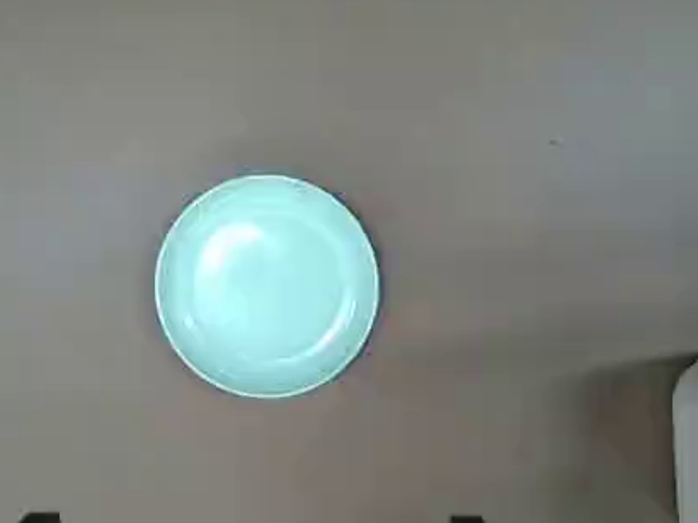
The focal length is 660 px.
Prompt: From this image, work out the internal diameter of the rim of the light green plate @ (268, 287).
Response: about 7.1 inches

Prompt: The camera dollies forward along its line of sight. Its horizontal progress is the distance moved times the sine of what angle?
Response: about 4°

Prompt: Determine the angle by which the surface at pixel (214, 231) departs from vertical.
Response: about 80°

